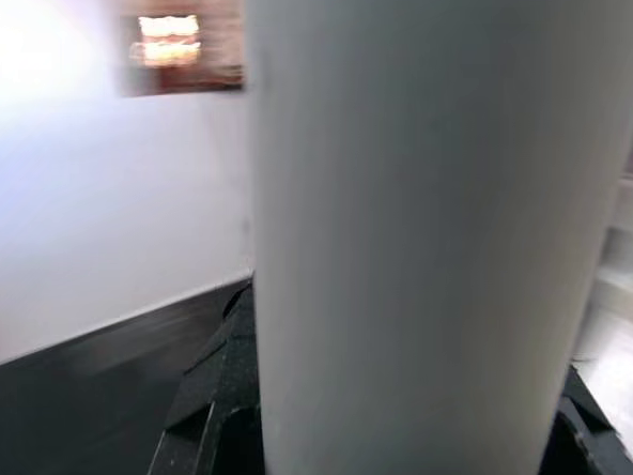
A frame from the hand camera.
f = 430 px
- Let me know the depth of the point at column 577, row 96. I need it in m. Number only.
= 0.040
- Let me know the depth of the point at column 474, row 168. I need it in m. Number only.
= 0.042
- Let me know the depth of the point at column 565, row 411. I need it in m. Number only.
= 0.064
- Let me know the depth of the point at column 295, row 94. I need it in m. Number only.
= 0.044
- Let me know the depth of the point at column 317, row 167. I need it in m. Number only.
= 0.046
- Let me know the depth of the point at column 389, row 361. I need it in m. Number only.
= 0.054
